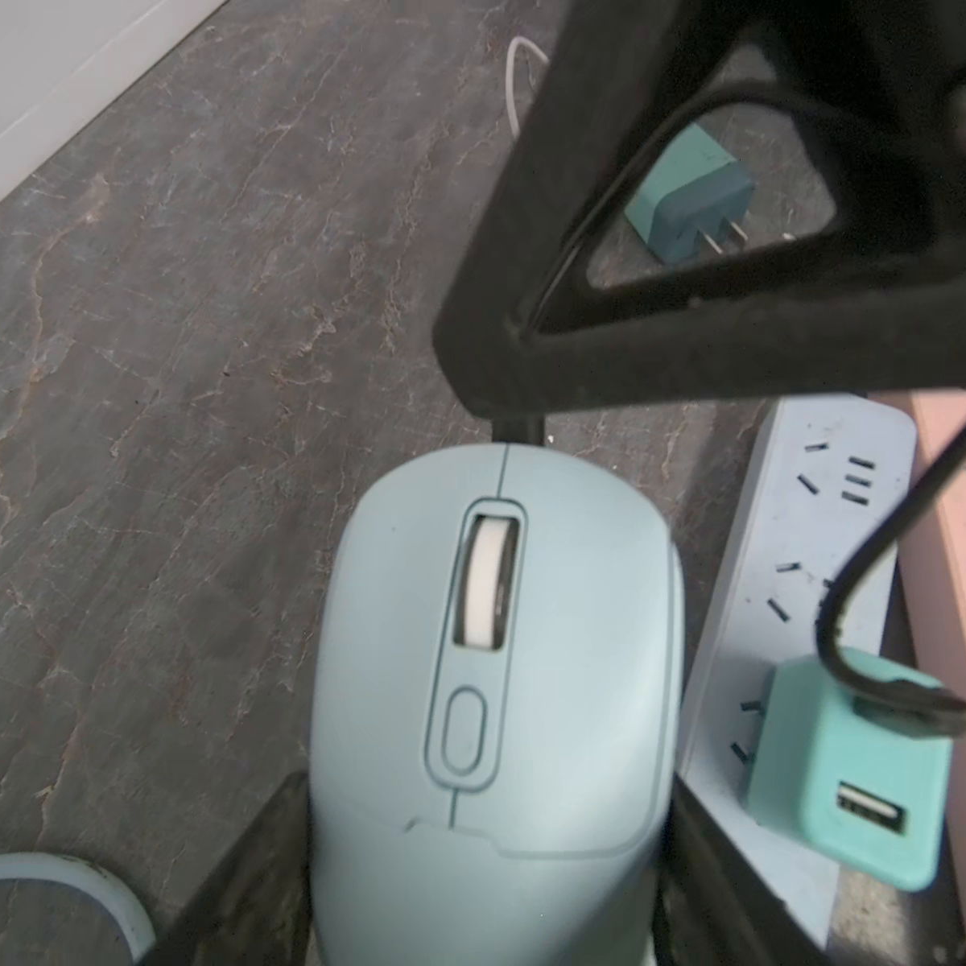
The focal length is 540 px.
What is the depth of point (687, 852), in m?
0.073
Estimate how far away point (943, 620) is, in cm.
16.7
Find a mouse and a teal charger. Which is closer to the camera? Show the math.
Mouse: at (500, 658), depth ≈ 7.6 cm
Teal charger: at (848, 782), depth ≈ 11.3 cm
Comparison: 7.6 < 11.3
Closer: mouse
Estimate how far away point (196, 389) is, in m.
0.254
